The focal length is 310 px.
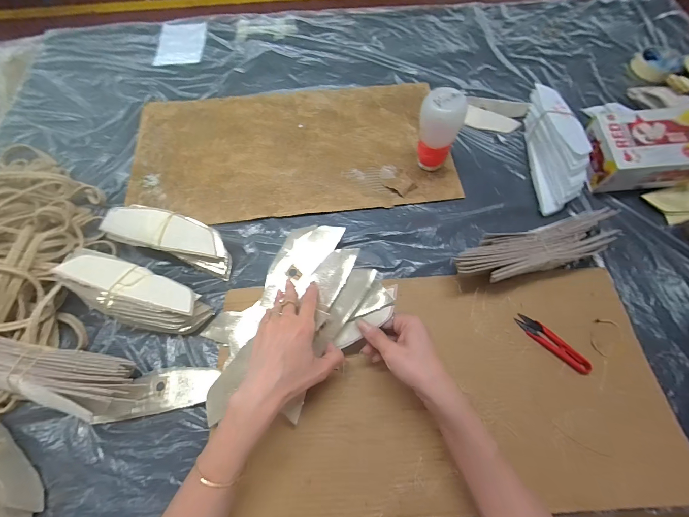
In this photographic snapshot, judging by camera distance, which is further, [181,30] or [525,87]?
[181,30]

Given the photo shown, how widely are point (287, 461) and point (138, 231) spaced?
371 mm

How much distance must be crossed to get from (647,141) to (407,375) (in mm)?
532

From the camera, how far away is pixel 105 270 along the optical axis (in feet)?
1.365

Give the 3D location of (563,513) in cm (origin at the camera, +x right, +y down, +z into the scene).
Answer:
(24.4, 28.3, 34.0)

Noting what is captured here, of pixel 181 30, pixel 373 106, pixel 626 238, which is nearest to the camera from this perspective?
pixel 626 238

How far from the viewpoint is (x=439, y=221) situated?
50.2cm

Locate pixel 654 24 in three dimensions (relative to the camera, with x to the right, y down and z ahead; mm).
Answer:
(720, -543, 710)

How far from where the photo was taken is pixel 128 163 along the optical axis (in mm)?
546

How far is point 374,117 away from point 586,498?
2.084ft

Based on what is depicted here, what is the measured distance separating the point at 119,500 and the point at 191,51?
81.9 cm

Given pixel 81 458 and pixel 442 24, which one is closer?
pixel 81 458

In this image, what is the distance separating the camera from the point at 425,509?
0.346m

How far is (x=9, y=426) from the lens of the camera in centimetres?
38.6

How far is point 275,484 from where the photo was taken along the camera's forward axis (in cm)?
35.6

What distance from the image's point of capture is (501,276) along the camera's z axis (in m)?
0.401

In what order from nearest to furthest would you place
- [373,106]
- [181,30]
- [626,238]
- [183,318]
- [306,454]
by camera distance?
[306,454] → [183,318] → [626,238] → [373,106] → [181,30]

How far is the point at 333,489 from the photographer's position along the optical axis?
0.354 m

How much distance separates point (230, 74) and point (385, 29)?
37.2 cm

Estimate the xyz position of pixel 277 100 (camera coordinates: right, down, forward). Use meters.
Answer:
(-0.133, -0.313, 0.607)

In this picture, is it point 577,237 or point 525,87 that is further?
point 525,87

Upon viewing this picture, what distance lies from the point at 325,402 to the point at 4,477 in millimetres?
357

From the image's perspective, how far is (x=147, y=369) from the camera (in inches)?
16.25
